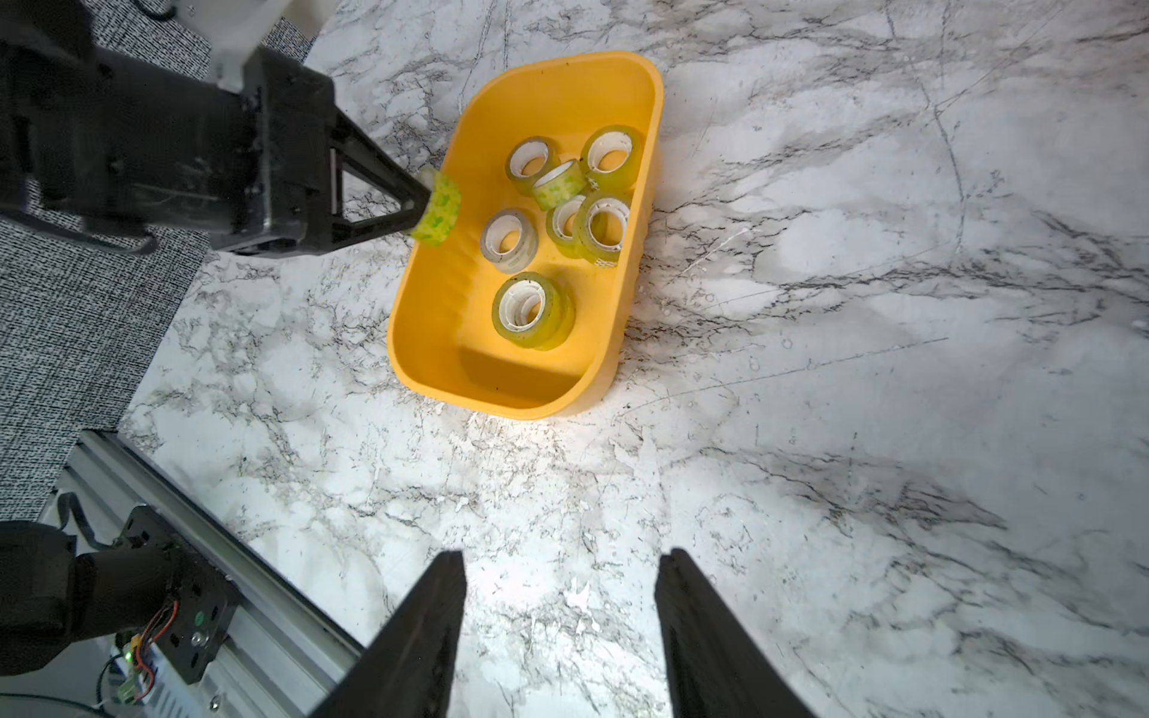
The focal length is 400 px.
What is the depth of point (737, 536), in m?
0.228
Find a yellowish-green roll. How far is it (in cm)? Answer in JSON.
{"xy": [564, 180], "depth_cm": 30.5}
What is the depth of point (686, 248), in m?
0.291
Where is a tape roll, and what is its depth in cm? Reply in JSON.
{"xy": [512, 260], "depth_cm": 32.4}
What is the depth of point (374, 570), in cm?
30.9
